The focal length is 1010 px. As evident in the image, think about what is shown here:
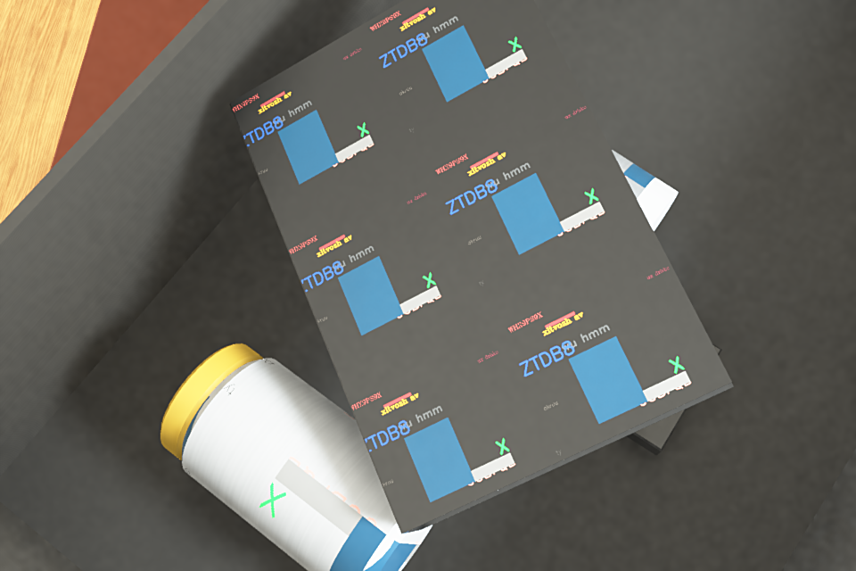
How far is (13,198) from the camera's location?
5.338 ft

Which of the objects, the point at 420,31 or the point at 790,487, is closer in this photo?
the point at 420,31

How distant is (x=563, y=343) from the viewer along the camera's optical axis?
43.8 cm

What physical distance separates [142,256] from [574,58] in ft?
1.001

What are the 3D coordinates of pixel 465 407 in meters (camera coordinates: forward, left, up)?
(0.447, -0.016, -0.054)

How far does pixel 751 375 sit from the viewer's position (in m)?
0.594

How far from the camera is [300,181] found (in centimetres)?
49.1

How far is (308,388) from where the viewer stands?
0.517 meters

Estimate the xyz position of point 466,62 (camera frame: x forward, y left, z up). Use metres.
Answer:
(0.474, -0.018, 0.105)

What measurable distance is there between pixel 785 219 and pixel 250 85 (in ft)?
1.097

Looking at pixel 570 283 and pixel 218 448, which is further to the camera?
pixel 218 448

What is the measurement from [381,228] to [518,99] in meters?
0.087

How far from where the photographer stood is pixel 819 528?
54.3 centimetres

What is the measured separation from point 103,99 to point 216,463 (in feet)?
0.944

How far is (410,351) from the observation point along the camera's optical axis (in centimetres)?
45.9

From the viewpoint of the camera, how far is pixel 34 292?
1.614ft

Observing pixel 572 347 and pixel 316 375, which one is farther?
pixel 316 375
